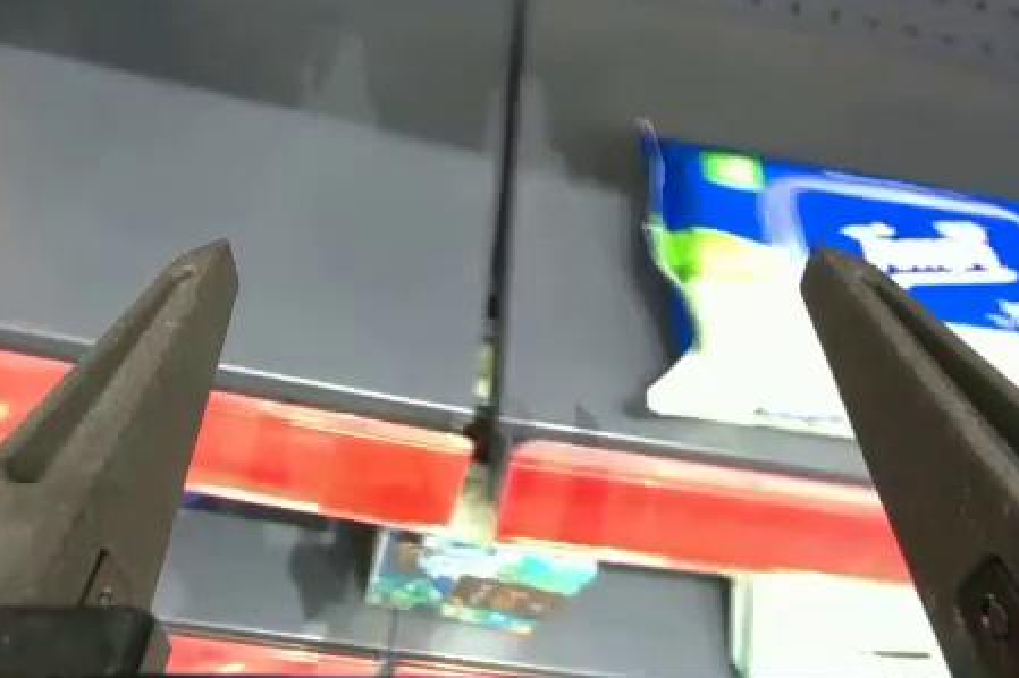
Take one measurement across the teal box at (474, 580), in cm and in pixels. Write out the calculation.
Physical size: about 13.5 cm
Edge pixels: (375, 561), (569, 599)
Size in the image = sqrt((569 - 375)^2 + (599 - 561)^2) = 198 px
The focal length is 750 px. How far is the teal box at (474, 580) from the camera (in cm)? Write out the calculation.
Distance from the camera = focal length * physical size / size in the image = 750 * 13.5 / 198 = 51.1 cm
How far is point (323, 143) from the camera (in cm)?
32.0
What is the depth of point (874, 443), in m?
0.105
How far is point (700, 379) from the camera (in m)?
0.247
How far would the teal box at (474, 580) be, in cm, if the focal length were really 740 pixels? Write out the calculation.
Distance from the camera = focal length * physical size / size in the image = 740 * 13.5 / 198 = 50.5 cm
